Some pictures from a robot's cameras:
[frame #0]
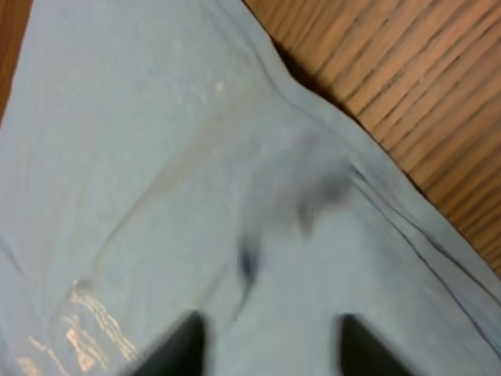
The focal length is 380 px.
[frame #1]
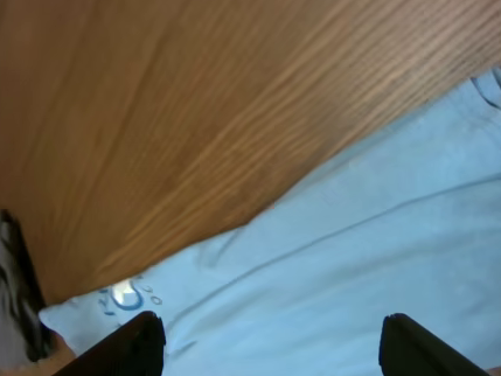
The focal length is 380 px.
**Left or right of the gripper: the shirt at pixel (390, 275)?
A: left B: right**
B

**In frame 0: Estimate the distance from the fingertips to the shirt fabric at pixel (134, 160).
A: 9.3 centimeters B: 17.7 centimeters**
B

